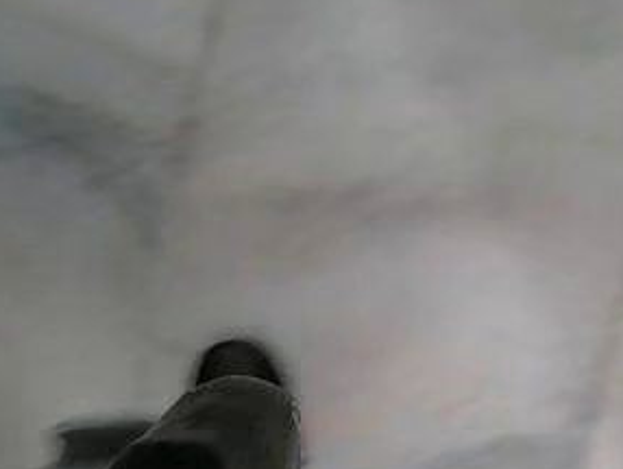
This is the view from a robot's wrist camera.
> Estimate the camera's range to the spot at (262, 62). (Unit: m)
0.614 metres
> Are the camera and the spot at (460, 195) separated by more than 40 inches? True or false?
false
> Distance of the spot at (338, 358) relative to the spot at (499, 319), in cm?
11.7 centimetres
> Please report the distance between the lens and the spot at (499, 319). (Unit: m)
0.607 metres
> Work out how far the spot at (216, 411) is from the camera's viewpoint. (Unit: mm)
88 millimetres
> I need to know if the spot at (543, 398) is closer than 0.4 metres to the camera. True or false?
false
